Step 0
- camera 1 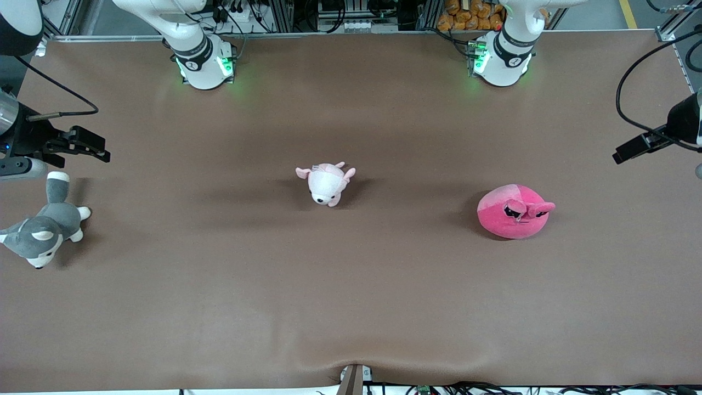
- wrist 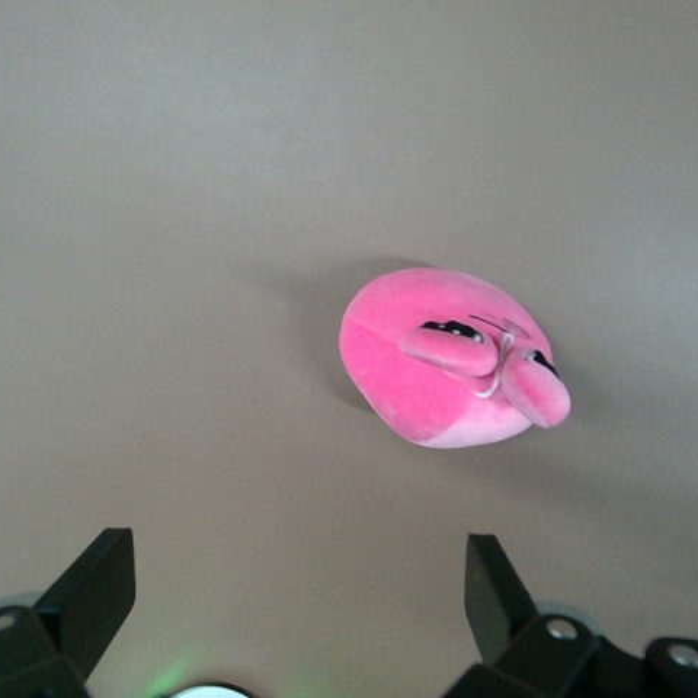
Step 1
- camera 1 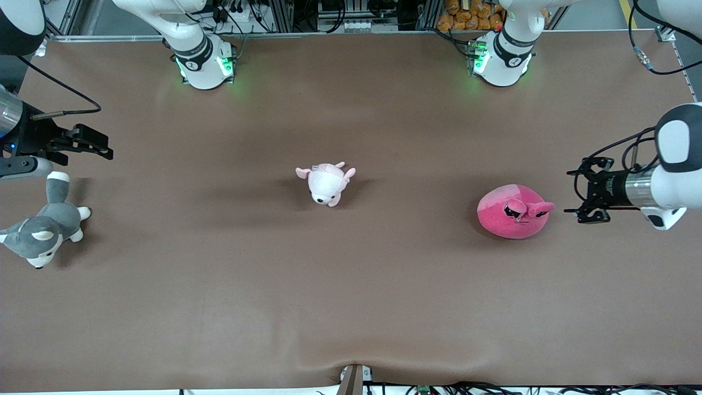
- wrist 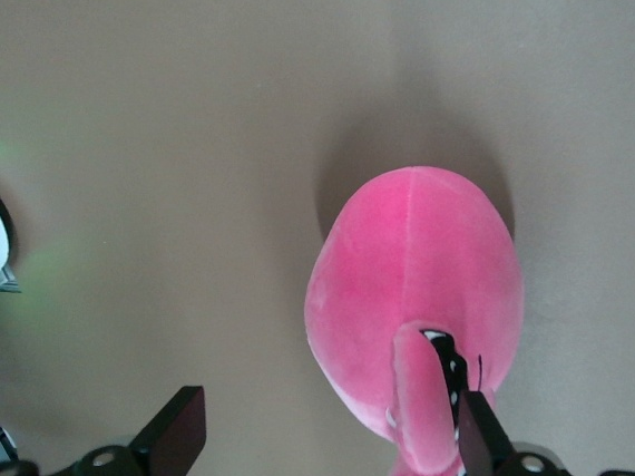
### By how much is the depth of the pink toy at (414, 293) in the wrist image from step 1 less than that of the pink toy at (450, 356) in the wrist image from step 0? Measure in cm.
15.0

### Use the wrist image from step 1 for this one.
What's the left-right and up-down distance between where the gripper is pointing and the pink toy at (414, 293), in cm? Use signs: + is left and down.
[-3.7, -3.9]

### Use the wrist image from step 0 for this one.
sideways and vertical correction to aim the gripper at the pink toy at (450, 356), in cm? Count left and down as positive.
[-8.3, -4.4]

